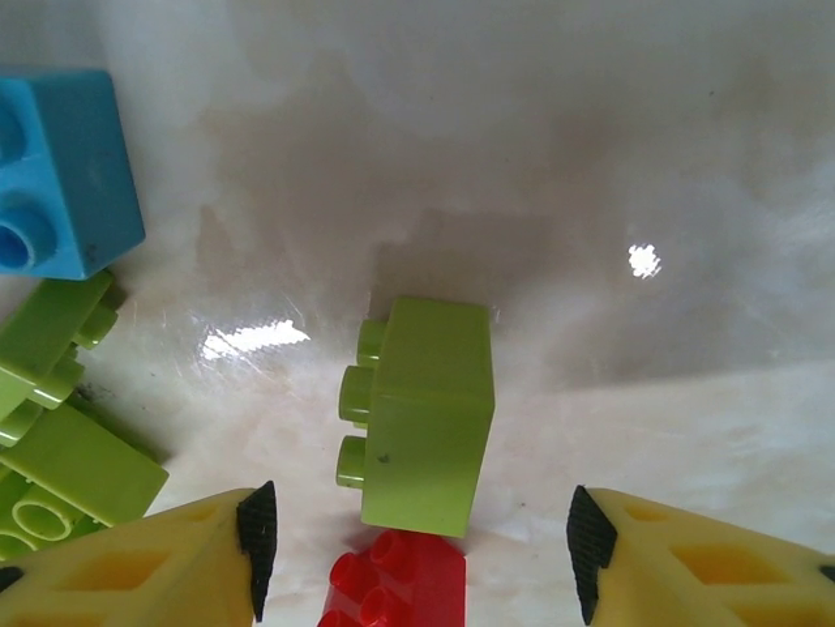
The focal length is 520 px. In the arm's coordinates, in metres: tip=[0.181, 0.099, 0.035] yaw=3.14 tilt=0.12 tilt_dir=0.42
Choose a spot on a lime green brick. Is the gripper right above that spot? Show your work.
Lime green brick: pixel (419, 391)
Where the gripper would land: (422, 505)
Offset right in the picture ≈ 0.000 m
Offset up in the picture ≈ 0.025 m
Picture right, in the arm's axes = (cos(yaw), sin(yaw)) = (cos(3.14), sin(3.14)) = (-1.000, 0.002)
Picture up, in the arm's axes = (-sin(yaw), cos(yaw)) = (-0.002, -1.000)
Move = offset right · picture right + offset up · picture up = 0.000 · (-1.000, 0.002) + 0.025 · (-0.002, -1.000) = (0.000, -0.025) m
New position = tip + move = (0.181, 0.099) + (0.000, -0.025) = (0.181, 0.074) m
Distance to move = √(0.000² + (-0.025)²) = 0.025 m
Lined up (within 0.02 m)? 0.025 ≥ 0.02, so no
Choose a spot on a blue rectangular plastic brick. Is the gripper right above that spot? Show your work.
Blue rectangular plastic brick: pixel (71, 218)
Where the gripper would land: (422, 505)
Offset right in the picture ≈ -0.058 m
Offset up in the picture ≈ 0.051 m
Picture right, in the arm's axes = (cos(yaw), sin(yaw)) = (cos(3.14), sin(3.14)) = (-1.000, 0.002)
Picture up, in the arm's axes = (-sin(yaw), cos(yaw)) = (-0.002, -1.000)
Move = offset right · picture right + offset up · picture up = -0.058 · (-1.000, 0.002) + 0.051 · (-0.002, -1.000) = (0.058, -0.051) m
New position = tip + move = (0.181, 0.099) + (0.058, -0.051) = (0.239, 0.048) m
Distance to move = √(0.058² + (-0.051)²) = 0.077 m
Lined up (within 0.02 m)? 0.077 ≥ 0.02, so no
